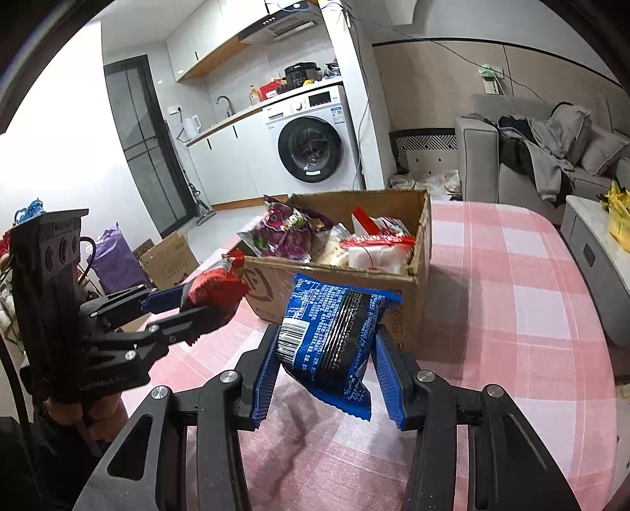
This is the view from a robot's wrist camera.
<question>Of the two, the spot at (304, 141) and the spot at (139, 309), which one is farther back?
1) the spot at (304, 141)
2) the spot at (139, 309)</question>
<answer>1)</answer>
<question>Under 2 m from the camera, the spot at (234, 197)?
1) Yes
2) No</question>
<answer>2)</answer>
<question>Calculate the distance from the spot at (304, 141) to the spot at (139, 309).
1) 3.4 m
2) 0.7 m
3) 1.2 m
4) 2.1 m</question>
<answer>4)</answer>
<question>Could you tell me how far apart the spot at (234, 197) and the spot at (453, 90) really are?
1) 0.7 m
2) 0.3 m
3) 1.4 m
4) 2.7 m</question>
<answer>4)</answer>
<question>Estimate the camera's range to the spot at (214, 105).
1) 2.6 m
2) 4.3 m
3) 6.9 m</question>
<answer>1)</answer>
<question>Of the spot at (294, 175) and the spot at (212, 286), which is a longer way from the camera?
1) the spot at (294, 175)
2) the spot at (212, 286)</question>
<answer>1)</answer>
<question>how far apart the spot at (214, 105) and the spot at (212, 286)
1) 3.8 m
2) 18.2 m
3) 10.9 m
4) 6.5 m</question>
<answer>1)</answer>
<question>From the camera, how far is the spot at (453, 90)?
1) 1.5 m
2) 0.6 m
3) 1.0 m
4) 2.3 m</question>
<answer>1)</answer>
